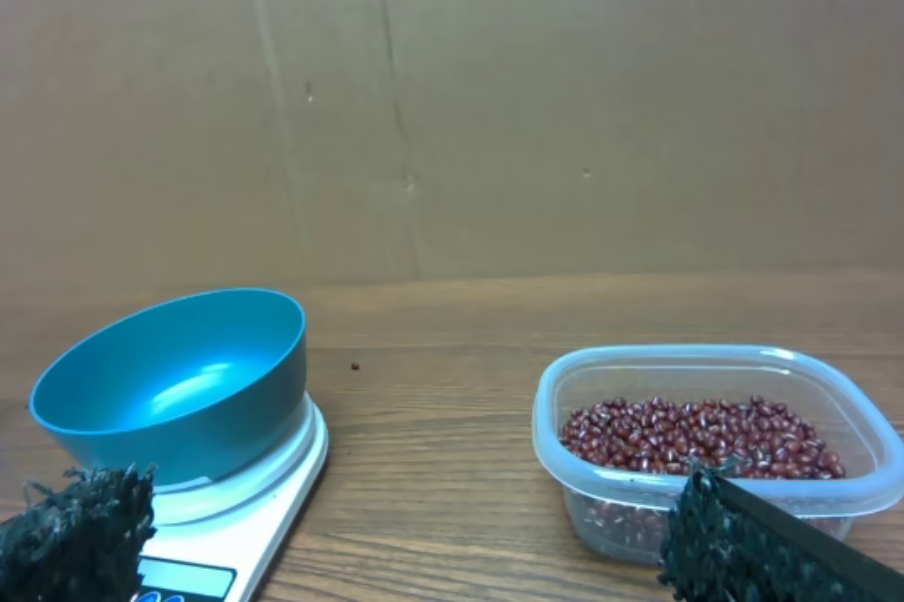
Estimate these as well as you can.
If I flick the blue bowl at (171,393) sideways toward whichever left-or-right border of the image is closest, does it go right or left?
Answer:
left
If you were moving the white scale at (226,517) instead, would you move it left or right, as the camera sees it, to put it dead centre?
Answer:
right
